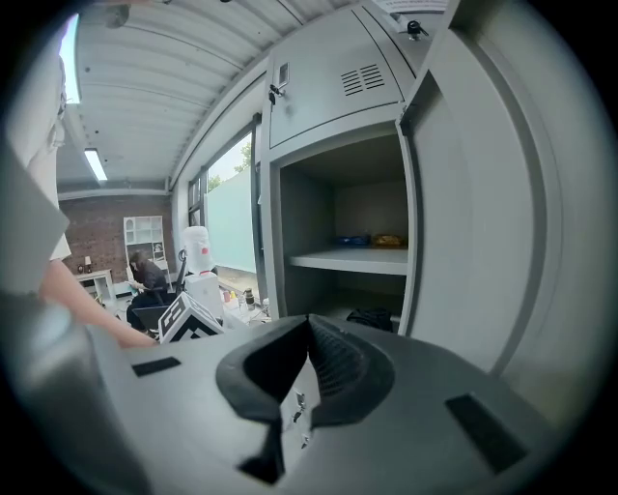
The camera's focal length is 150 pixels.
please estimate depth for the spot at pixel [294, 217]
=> Maybe 13.5 inches.
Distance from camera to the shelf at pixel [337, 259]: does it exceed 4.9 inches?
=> Yes
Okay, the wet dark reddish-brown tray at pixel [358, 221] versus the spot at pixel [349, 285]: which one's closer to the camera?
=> There isn't a wet dark reddish-brown tray in this view.
